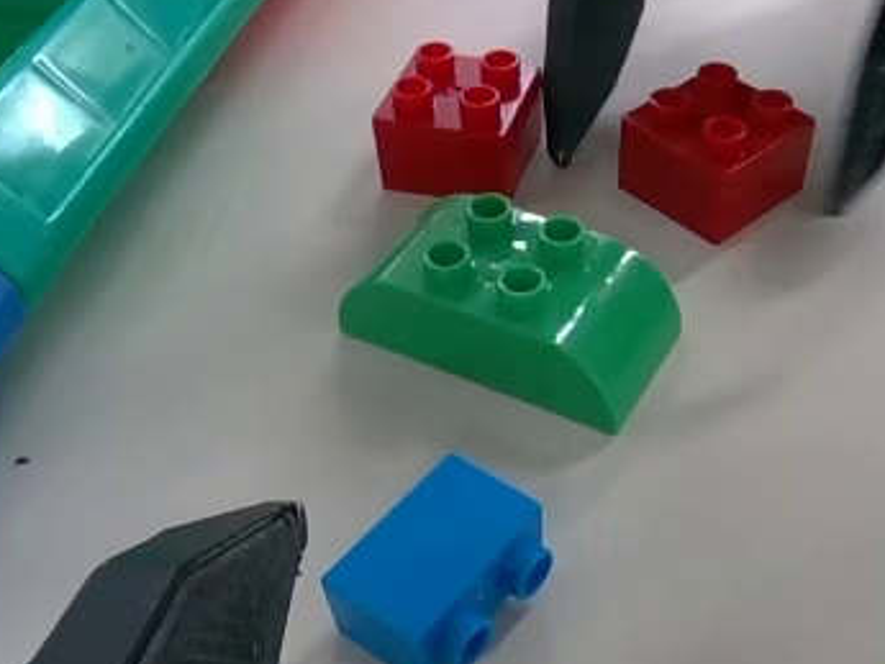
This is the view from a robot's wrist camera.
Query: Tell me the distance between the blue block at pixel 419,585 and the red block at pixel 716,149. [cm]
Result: 11.8
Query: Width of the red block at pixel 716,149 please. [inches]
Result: 1.5
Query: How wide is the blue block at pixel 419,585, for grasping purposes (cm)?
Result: 2.3
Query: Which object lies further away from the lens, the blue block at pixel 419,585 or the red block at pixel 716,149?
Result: red block
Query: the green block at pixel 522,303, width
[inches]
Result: 1.4
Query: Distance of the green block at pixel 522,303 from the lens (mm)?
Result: 184
